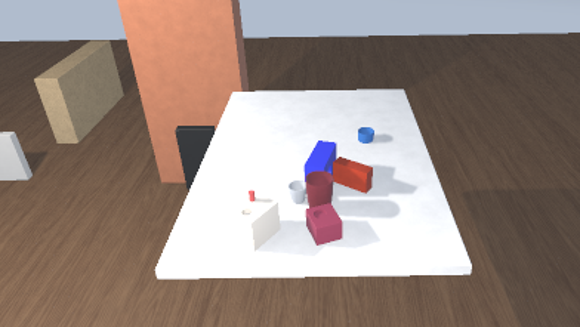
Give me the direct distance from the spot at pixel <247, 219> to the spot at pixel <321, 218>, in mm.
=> ~165mm
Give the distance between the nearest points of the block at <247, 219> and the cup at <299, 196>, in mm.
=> ~85mm
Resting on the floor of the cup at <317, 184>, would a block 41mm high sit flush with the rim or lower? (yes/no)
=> yes
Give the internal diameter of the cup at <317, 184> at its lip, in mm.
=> ~61mm
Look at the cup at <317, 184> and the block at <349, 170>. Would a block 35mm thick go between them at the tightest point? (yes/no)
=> yes
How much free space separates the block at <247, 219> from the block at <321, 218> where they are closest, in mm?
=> ~60mm
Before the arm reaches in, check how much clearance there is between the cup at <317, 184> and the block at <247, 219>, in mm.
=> ~86mm
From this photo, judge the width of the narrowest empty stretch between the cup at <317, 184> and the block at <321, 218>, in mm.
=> ~19mm
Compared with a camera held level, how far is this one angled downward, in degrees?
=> ~33 deg
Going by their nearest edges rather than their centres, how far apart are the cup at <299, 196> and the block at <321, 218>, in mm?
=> ~73mm
